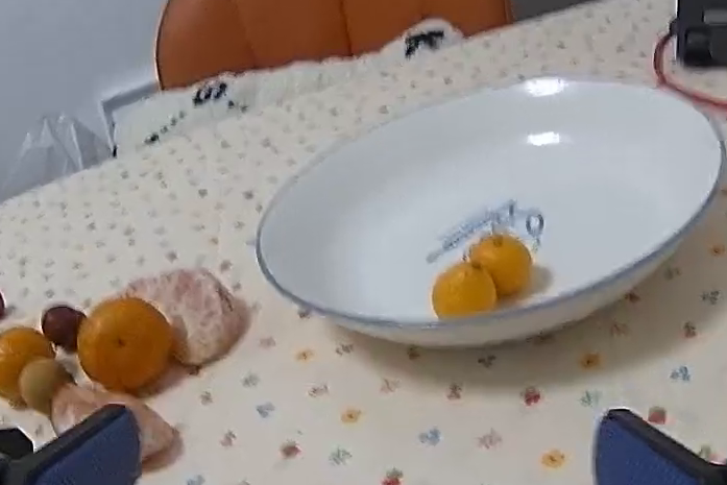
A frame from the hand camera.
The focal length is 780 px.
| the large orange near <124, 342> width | 4.1cm |
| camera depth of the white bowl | 36.0cm |
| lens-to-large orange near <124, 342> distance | 32.2cm |
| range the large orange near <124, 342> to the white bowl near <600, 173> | 23.2cm |
